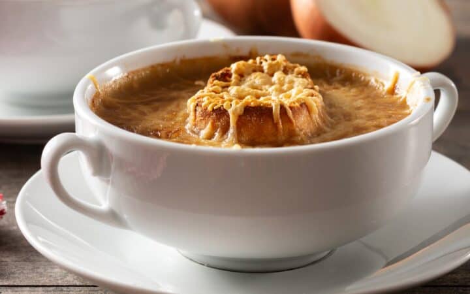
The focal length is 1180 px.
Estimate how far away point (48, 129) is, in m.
0.497
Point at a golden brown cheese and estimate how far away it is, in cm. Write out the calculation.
Location: (259, 96)
Endpoints: (187, 108), (320, 97)
Apparent size = √((320 − 187)² + (108 − 97)²) = 133 px
Physical size ≈ 4.7 cm
Distance = focal length × physical size / apparent size = 1180 × 4.7 / 133 = 41.7 cm
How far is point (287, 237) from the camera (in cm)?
36.9
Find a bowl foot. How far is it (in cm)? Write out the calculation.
Location: (255, 262)
Endpoints: (185, 257), (332, 250)
Apparent size = √((332 − 185)² + (257 − 250)²) = 147 px
Physical size ≈ 4.9 cm
Distance = focal length × physical size / apparent size = 1180 × 4.9 / 147 = 39.3 cm
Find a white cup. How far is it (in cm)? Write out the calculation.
Location: (254, 180)
Endpoints: (48, 180), (427, 157)
Apparent size = √((427 − 48)² + (180 − 157)²) = 380 px
Physical size ≈ 11.9 cm
Distance = focal length × physical size / apparent size = 1180 × 11.9 / 380 = 37.0 cm
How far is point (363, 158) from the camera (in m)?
0.366
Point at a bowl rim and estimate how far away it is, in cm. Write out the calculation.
Location: (248, 151)
Endpoints: (73, 104), (433, 104)
Apparent size = 433 − 73 = 360 px
Physical size ≈ 11.4 cm
Distance = focal length × physical size / apparent size = 1180 × 11.4 / 360 = 37.4 cm
